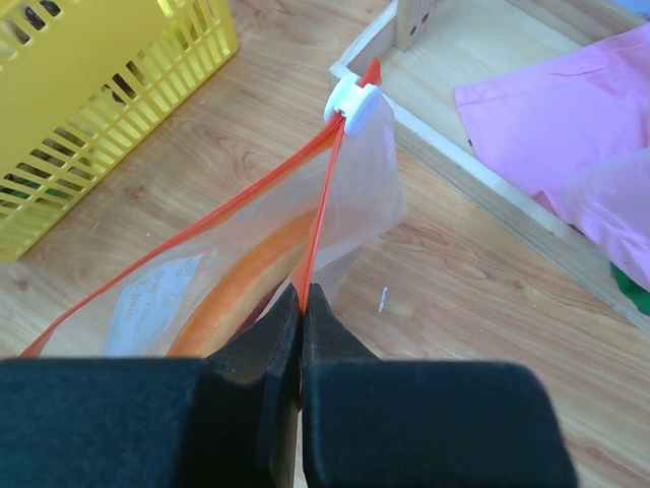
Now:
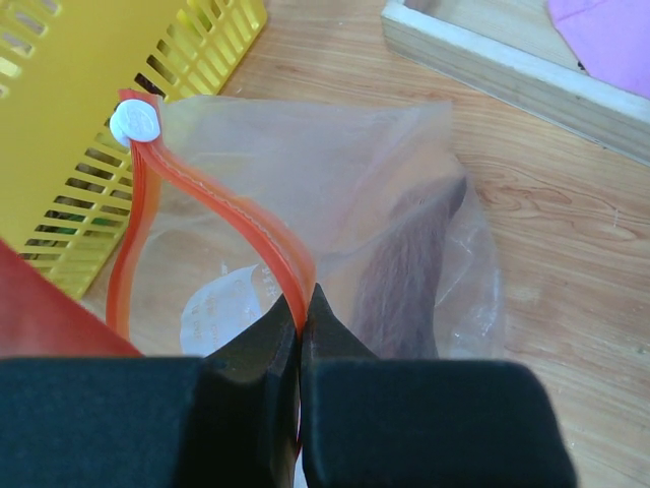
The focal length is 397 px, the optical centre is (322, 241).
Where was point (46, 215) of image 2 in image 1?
[5, 177]
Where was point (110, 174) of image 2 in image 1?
[72, 152]
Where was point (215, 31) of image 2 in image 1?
[191, 50]
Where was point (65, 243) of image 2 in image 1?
[16, 205]
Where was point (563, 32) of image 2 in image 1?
[462, 114]
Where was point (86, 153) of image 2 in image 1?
[55, 130]
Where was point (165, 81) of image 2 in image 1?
[138, 84]
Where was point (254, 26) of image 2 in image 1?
[225, 52]
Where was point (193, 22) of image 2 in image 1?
[171, 39]
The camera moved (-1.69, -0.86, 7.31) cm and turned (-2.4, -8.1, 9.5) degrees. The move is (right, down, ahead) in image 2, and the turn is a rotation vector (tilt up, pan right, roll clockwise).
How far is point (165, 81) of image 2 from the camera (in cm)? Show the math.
Match in image 1: (138, 84)
Lens distortion: small
Corrected for the turn = (138, 84) rotated by (2.4, 8.1, -9.5) degrees = (177, 101)
Disparity in y = 101 - 81 = 20 px
Pixels from centre = 101 - 241 = -140 px
Depth = (focal length * move down - pixels from centre * move ahead) / disparity = (397 * (-0.86) - (-140) * 7.31) / 20 = (-341.42 - (-1023.4)) / 20 = 681.98 / 20 = 34.1 cm
